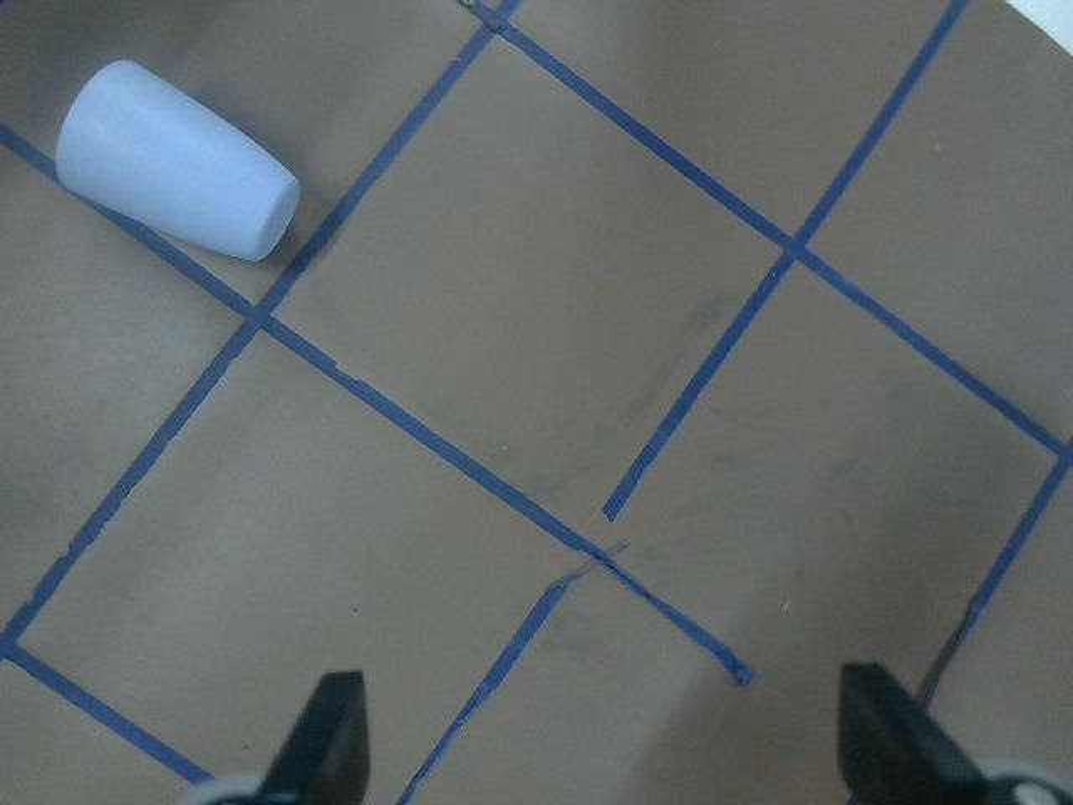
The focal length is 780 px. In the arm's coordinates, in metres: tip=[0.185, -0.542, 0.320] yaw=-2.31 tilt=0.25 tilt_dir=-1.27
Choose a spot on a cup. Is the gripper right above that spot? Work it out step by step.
Cup: pixel (139, 150)
Where the gripper would land: (498, 560)
Error right in the image ~ -0.185 m
Error up in the image ~ 0.220 m
Image right, in the arm's axes = (cos(yaw), sin(yaw)) = (cos(-2.31), sin(-2.31)) = (-0.674, -0.739)
Image up, in the arm's axes = (-sin(yaw), cos(yaw)) = (0.739, -0.674)
Move = error right * image right + error up * image up = -0.185 * (-0.674, -0.739) + 0.220 * (0.739, -0.674) = (0.287, -0.012) m
New position = tip + move = (0.185, -0.542) + (0.287, -0.012) = (0.472, -0.554) m
Distance to move = sqrt(0.287**2 + (-0.012)**2) = 0.287 m
Lined up (within 0.02 m)? 0.287 >= 0.02, so no
